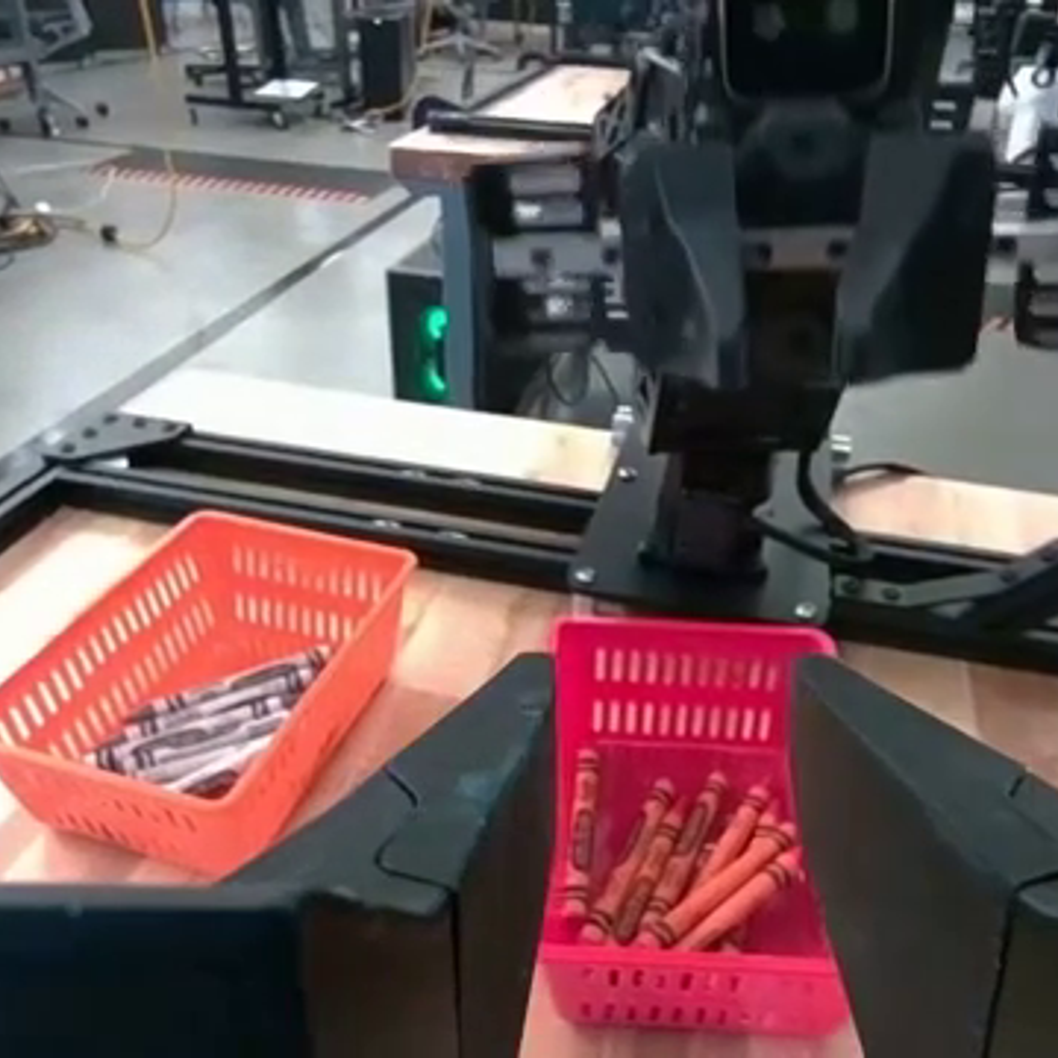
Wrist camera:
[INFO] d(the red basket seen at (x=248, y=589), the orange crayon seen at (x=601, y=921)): 23.1 centimeters
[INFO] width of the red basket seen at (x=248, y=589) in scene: 16.2 centimeters
